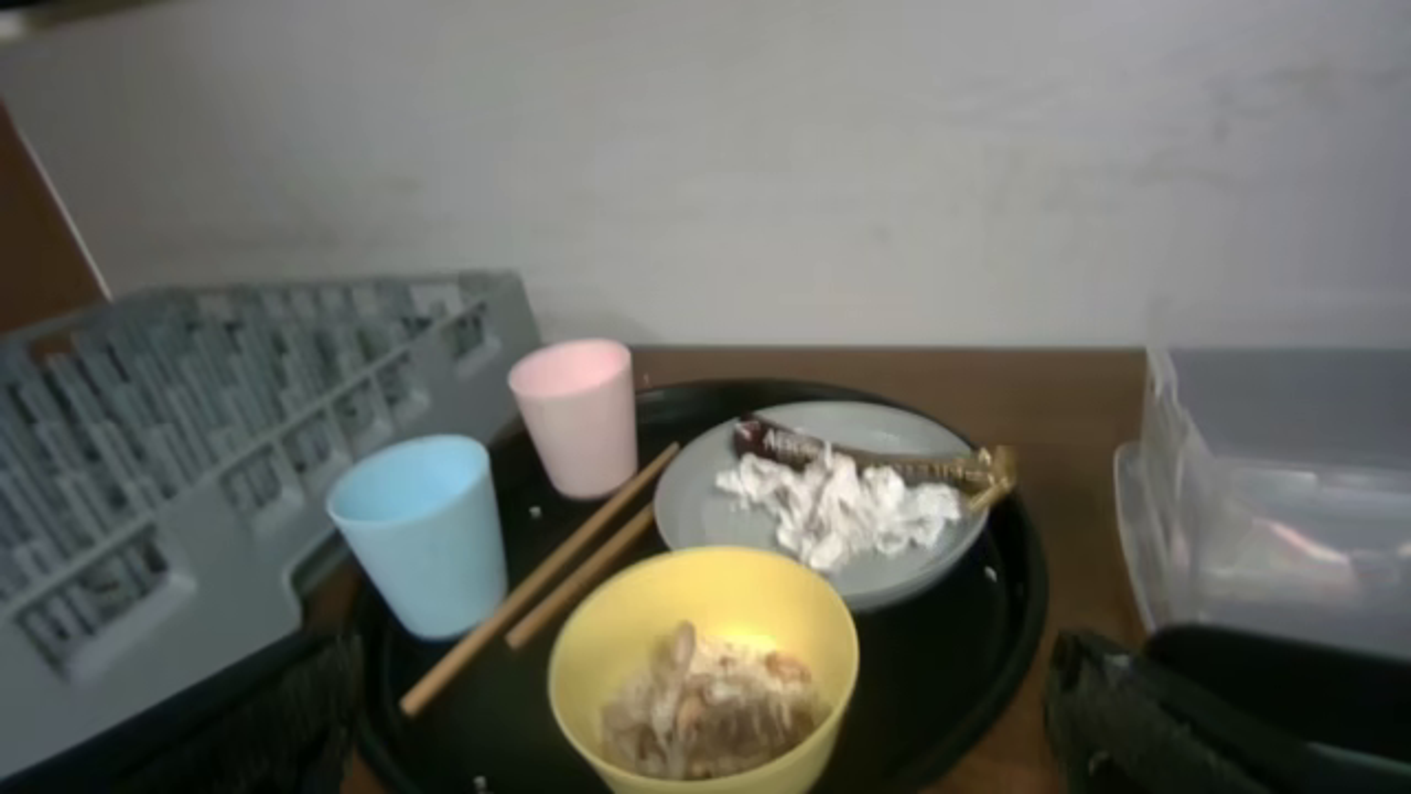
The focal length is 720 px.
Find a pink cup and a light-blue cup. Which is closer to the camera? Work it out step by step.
Pink cup: pixel (589, 451), depth ≈ 44.2 cm
Light-blue cup: pixel (433, 563), depth ≈ 33.6 cm
Comparison: 33.6 < 44.2
Closer to the camera: light-blue cup
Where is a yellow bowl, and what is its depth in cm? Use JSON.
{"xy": [752, 598], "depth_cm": 32.8}
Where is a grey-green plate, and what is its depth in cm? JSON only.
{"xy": [878, 581], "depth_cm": 36.0}
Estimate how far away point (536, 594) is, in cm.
39.1
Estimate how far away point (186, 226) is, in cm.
82.0
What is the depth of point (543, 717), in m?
0.318
